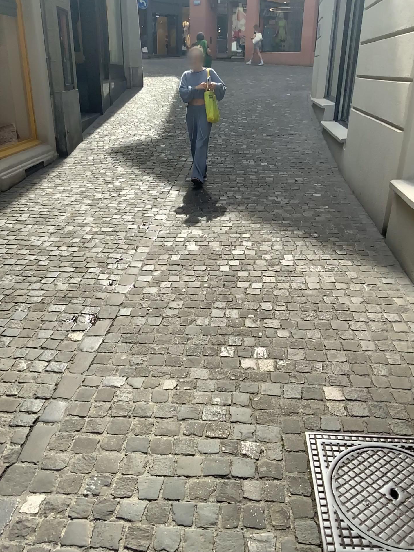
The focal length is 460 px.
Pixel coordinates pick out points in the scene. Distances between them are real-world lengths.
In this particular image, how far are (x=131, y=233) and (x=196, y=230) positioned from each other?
619 millimetres

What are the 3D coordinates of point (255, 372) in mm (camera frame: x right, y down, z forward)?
(253, 507, 2442)

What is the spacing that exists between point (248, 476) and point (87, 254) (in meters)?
2.57

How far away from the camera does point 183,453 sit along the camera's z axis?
1936 mm

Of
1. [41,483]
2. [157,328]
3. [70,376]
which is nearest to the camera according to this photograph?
[41,483]

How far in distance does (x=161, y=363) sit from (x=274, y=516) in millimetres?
1056

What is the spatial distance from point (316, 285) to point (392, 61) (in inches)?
93.3

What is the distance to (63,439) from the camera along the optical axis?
202cm

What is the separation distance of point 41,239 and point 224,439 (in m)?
2.91

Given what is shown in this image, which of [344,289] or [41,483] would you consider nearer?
[41,483]

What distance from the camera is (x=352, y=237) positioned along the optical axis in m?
4.20

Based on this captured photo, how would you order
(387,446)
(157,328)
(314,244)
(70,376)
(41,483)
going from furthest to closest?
(314,244) → (157,328) → (70,376) → (387,446) → (41,483)

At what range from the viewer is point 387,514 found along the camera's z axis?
1.70 metres

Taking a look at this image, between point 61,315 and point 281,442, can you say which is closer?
point 281,442

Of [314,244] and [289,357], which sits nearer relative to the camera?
[289,357]

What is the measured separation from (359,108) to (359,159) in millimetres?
542

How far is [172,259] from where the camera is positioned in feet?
12.5

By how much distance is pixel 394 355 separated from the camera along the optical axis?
255 centimetres

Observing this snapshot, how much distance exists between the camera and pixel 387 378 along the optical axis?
2.36 meters

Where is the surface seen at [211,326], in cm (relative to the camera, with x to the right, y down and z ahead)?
(3, 31, 287)

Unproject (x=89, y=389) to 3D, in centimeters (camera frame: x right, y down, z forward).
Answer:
(-59, 57, 232)

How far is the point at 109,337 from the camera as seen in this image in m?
2.77

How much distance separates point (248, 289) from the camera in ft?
10.9
